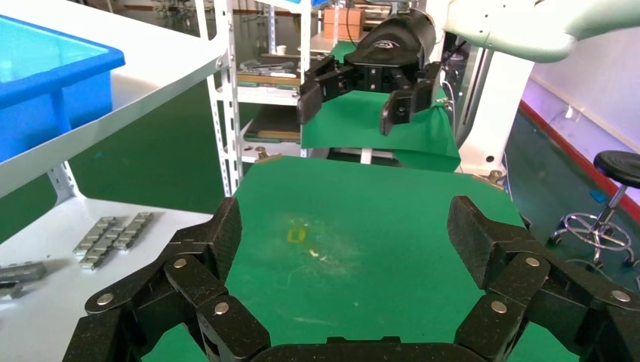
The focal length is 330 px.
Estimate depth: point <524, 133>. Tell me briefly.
Point <524, 133> sits 127.1 inches from the camera.
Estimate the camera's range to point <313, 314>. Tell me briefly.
The distance from the camera to point <313, 314> is 17.8 inches.
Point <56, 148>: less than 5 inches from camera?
no
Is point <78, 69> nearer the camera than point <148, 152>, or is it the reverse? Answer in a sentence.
Comparing how far point <78, 69> and point <148, 152> are from the camera, the nearer is point <78, 69>.
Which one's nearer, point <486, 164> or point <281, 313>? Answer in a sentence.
When point <486, 164> and point <281, 313> are compared by distance to the camera, the closer is point <281, 313>.
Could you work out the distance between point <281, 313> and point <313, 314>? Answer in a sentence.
Taking depth into account, point <281, 313> and point <313, 314> are 1.8 inches apart.
